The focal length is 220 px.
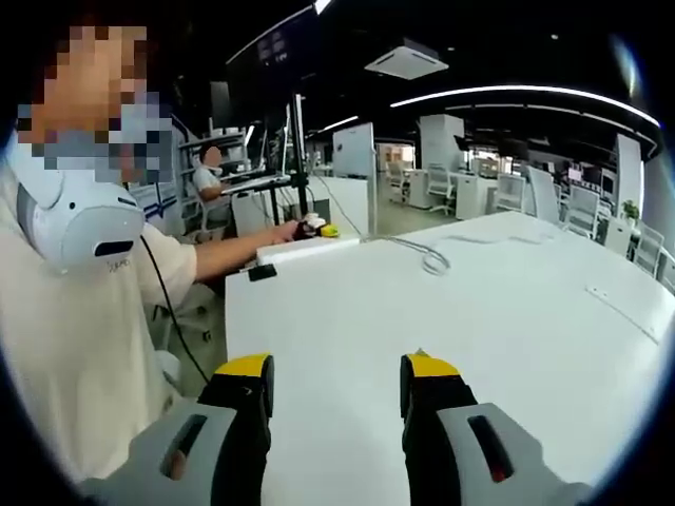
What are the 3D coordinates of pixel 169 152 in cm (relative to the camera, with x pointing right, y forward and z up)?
(-306.8, 286.5, 191.4)

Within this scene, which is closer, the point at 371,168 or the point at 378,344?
the point at 378,344

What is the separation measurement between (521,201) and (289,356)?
11.627 feet

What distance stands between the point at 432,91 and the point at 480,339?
5009 millimetres

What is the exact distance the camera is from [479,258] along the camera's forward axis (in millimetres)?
399

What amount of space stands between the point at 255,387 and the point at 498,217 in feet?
3.012

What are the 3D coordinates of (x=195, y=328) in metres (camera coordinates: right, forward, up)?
(-0.975, 1.253, -0.494)

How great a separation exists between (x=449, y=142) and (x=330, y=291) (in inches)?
246.81

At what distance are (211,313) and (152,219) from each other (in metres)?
1.893

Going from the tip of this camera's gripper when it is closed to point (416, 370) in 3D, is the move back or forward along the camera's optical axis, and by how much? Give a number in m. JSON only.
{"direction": "back", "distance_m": 0.045}

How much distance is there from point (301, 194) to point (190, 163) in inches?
192.13

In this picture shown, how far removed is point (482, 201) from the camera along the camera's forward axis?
9.651ft

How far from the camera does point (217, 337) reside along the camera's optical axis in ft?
4.110

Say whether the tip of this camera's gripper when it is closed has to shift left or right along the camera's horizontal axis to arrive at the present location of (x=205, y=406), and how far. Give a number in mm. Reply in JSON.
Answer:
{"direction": "left", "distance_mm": 65}

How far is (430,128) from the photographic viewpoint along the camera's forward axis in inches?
190.96

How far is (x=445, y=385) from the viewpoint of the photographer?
0.071 meters

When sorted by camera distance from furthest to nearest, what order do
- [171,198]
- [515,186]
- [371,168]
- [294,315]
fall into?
[171,198] → [515,186] → [371,168] → [294,315]

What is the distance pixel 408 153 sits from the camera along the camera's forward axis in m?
5.201

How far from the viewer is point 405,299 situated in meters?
0.301

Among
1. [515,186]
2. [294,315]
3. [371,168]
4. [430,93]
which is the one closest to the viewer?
[294,315]

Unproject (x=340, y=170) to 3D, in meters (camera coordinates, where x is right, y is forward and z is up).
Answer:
(0.040, 2.794, 1.148)

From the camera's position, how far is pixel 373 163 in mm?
2140

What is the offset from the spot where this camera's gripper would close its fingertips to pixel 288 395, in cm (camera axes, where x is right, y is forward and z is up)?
(-5.5, 4.2, -7.1)

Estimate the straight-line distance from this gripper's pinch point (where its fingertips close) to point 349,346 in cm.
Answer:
10.9

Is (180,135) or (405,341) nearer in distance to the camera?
(405,341)

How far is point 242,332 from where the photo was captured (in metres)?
0.250

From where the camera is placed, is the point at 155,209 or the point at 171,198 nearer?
the point at 155,209
